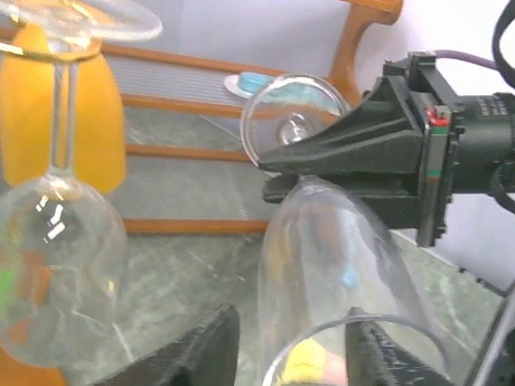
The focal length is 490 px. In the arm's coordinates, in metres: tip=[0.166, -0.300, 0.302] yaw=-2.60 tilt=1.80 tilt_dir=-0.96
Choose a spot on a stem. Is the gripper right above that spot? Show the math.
Stem: pixel (66, 71)
Spot straight below the gripper: (291, 315)
Gap right in the image ≈ -0.102 m
Gap up in the image ≈ 0.088 m
Image right, in the arm's axes = (cos(yaw), sin(yaw)) = (cos(-2.60), sin(-2.60)) = (-0.857, -0.516)
Image up, in the arm's axes = (-sin(yaw), cos(yaw)) = (0.516, -0.857)
Move = gap right × image right + gap up × image up = -0.102 × (-0.857, -0.516) + 0.088 × (0.516, -0.857) = (0.133, -0.023) m
Target = tip + move = (0.166, -0.300) + (0.133, -0.023) = (0.299, -0.323) m
Length of the move = √(0.133² + (-0.023)²) = 0.135 m
Lined up (within 0.02 m)? 0.135 ≥ 0.02, so no
